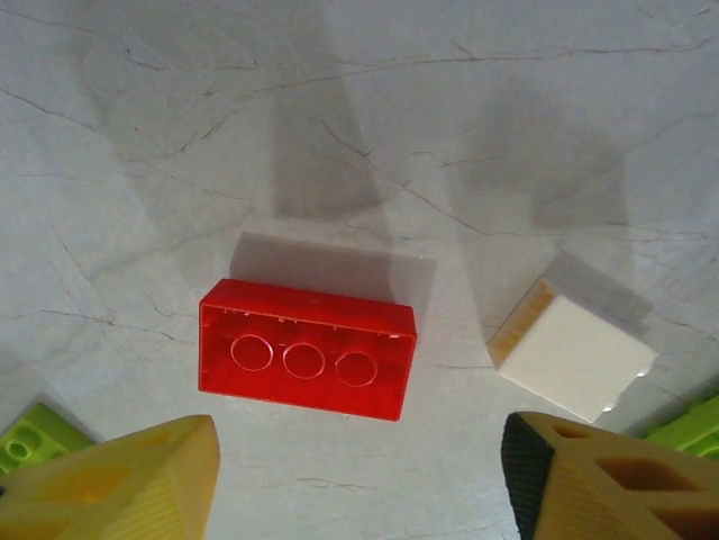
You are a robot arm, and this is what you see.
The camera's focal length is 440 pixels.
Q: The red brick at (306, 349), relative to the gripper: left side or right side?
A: left
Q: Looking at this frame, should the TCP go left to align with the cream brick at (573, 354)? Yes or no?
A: no
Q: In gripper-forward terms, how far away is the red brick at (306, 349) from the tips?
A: about 4.5 cm
